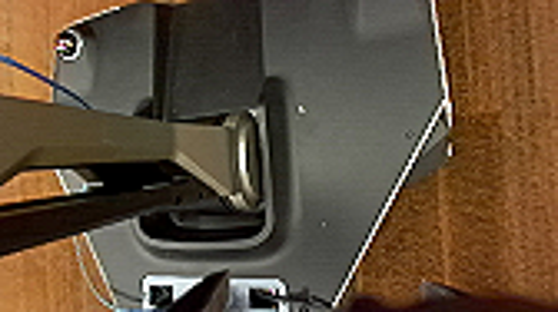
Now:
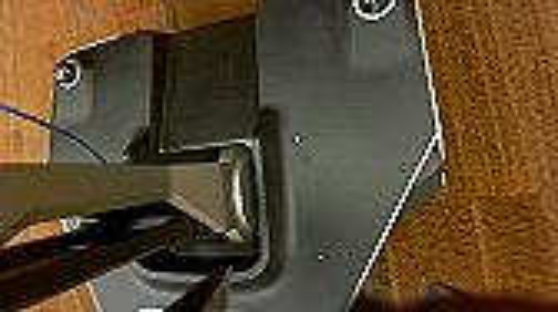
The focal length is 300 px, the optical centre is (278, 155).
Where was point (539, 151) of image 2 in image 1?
[506, 71]
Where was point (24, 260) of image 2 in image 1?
on the gripper
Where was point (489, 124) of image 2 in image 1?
[461, 43]
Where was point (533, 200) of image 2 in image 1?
[493, 120]
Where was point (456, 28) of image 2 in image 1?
out of view
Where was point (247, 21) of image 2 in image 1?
out of view
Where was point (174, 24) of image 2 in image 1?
out of view
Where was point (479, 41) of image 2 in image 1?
out of view
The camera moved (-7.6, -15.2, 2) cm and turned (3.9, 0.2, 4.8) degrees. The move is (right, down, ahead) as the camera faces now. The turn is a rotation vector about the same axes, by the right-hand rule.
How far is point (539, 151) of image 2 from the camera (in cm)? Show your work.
Same point in image 1: (506, 71)
Lens distortion: small
With the camera's turn undone = (506, 71) rotated by (-3.9, -0.2, -4.8) degrees = (493, 75)
Disparity in y = 75 - 151 = -76 px
Pixels from centre = 75 - 155 = -80 px
Depth = (focal length · move down - pixels from centre · move ahead) / disparity = (300 · (-15.2) - (-80) · 2) / (-76) = (-4560 - (-160)) / (-76) = -4400 / (-76) = 57.9 cm
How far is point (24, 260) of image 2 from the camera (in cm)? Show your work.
Same point in image 1: it moves with the camera, so can't triangulate
Depth ≈ 18.6 cm
